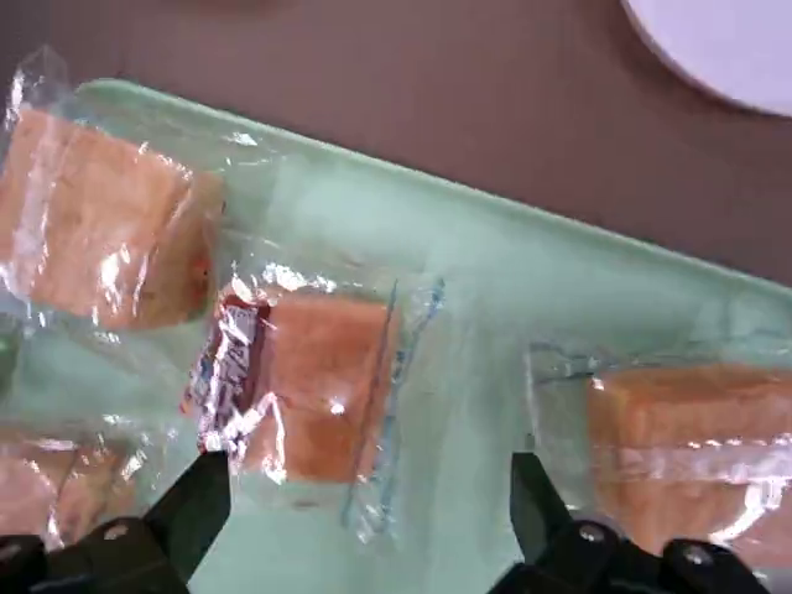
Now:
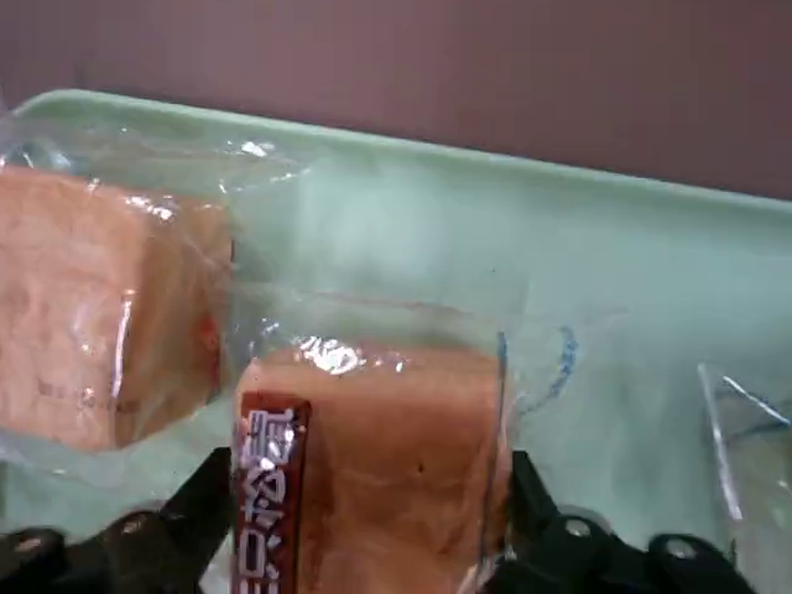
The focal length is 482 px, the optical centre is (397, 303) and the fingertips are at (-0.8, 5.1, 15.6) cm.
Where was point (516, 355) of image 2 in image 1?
[404, 295]
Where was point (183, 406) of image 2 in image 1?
[173, 317]
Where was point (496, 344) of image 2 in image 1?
[392, 287]
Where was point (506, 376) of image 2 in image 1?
[397, 311]
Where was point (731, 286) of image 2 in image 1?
[555, 275]
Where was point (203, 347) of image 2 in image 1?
[193, 276]
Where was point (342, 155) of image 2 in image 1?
[308, 153]
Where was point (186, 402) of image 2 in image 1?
[175, 315]
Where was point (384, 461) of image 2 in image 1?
[311, 350]
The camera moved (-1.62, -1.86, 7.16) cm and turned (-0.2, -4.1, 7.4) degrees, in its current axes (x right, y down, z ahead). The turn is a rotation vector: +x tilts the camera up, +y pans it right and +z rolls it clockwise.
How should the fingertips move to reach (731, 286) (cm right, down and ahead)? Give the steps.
Match in image 1: (555, 275)
Lens distortion: small
Without the rotation = (555, 275) rotated by (0.2, 4.1, -7.4) degrees = (589, 250)
Shift in x = 589 - 731 = -142 px
Pixels from centre = 589 - 397 = 192 px
Depth = (focal length * move right - pixels from centre * move ahead) / shift = (482 * (-1.62) - 192 * 7.16) / (-142) = (-780.84 - 1374.72) / (-142) = -2155.56 / (-142) = 15.2 cm
Right of the camera ≈ 10.7 cm
Down from the camera ≈ -0.6 cm
From the fingertips = (right, down, depth) - fingertips = (10.7, -0.6, 15.2) - (-0.8, 5.1, 15.6) = (11.5, -5.7, -0.4) cm
If I closed now, would that point be between the fingertips? no
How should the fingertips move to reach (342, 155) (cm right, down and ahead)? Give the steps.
Match in image 1: (308, 153)
Lens distortion: small, but the point shifts too little to triangulate reliably
Depth by eye ≈ 15.6 cm
Right of the camera = (x - centre x) * depth / focal length = (342 - 397) * 15.6 / 482 = -1.8 cm
Down from the camera = (y - centre y) * depth / focal length = (155 - 303) * 15.6 / 482 = -4.8 cm
From the fingertips = (right, down, depth) - fingertips = (-1.8, -4.8, 15.6) - (-0.8, 5.1, 15.6) = (-1.0, -9.9, 0.0) cm
If I closed now, would that point be between the fingertips? no
